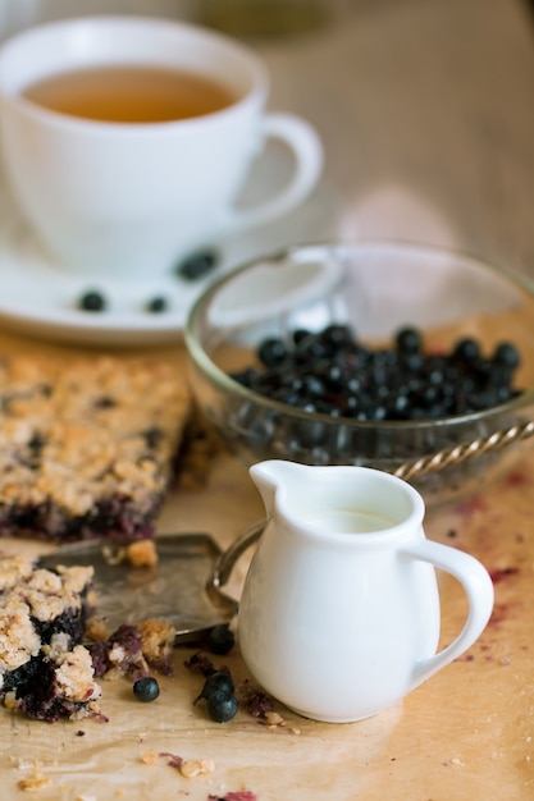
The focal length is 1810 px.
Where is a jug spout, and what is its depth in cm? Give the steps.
Pixel: (274, 479)
Edge pixels: (260, 494), (291, 462)
Size in pixels = sqrt((291 - 260)^2 + (494 - 462)^2) = 45 px
True size: about 1.4 cm
Depth = focal length * true size / size in pixels = 1810 * 1.4 / 45 = 56.3 cm
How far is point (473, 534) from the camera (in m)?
0.696
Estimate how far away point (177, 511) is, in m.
0.705
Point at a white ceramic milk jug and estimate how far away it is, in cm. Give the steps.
Pixel: (348, 591)
Edge pixels: (328, 466), (369, 714)
Size in pixels = sqrt((369 - 328)^2 + (714 - 466)^2) = 251 px
True size: about 7.8 cm
Depth = focal length * true size / size in pixels = 1810 * 7.8 / 251 = 56.2 cm
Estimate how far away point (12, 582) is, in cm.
60.2
